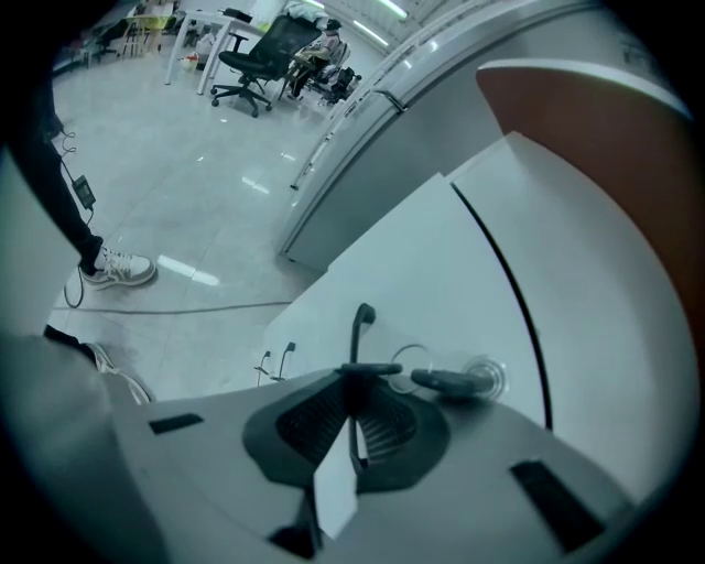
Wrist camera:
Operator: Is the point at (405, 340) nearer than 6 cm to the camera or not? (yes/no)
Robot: No.
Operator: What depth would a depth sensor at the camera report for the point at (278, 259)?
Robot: 70.7 cm.
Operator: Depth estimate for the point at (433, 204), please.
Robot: 12.8 cm.
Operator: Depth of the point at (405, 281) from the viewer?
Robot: 12.3 cm.
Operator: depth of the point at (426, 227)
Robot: 12.6 cm.
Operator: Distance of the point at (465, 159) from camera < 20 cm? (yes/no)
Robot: No.
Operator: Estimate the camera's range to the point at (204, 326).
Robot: 42.5 cm.
